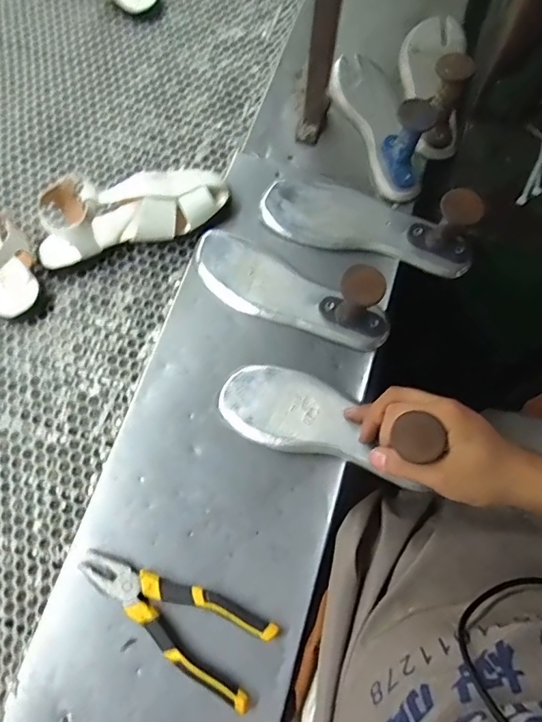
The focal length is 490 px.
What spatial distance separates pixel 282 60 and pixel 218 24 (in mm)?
140

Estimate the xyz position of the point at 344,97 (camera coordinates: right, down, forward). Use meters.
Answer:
(0.103, -0.369, 0.684)

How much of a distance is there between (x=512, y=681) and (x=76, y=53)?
93.8 cm

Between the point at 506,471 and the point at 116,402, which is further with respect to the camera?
the point at 116,402

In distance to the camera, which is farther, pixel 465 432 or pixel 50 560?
pixel 50 560

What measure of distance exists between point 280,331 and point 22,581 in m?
0.381

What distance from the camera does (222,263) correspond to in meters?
0.582

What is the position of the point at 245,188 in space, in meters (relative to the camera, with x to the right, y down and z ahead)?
(-0.033, -0.224, 0.634)

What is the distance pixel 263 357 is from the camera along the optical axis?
21.99 inches

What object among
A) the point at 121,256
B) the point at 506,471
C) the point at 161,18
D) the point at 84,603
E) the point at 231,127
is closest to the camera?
the point at 506,471

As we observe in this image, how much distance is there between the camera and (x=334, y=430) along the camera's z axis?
51.3cm

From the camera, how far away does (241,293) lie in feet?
1.891

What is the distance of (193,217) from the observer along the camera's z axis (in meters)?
0.593

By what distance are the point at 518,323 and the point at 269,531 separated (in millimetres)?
596

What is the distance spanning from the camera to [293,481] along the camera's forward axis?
1.691ft

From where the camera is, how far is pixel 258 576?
491 mm

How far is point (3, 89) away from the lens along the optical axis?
74.0cm

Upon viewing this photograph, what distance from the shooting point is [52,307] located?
0.613 meters

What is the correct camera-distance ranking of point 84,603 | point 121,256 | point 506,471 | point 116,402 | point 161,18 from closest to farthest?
point 506,471 → point 84,603 → point 116,402 → point 121,256 → point 161,18

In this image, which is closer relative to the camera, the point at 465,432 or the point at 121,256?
the point at 465,432

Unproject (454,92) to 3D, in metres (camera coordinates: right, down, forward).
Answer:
(0.230, -0.336, 0.612)

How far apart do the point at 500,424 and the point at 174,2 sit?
0.850m

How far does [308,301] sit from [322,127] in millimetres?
284
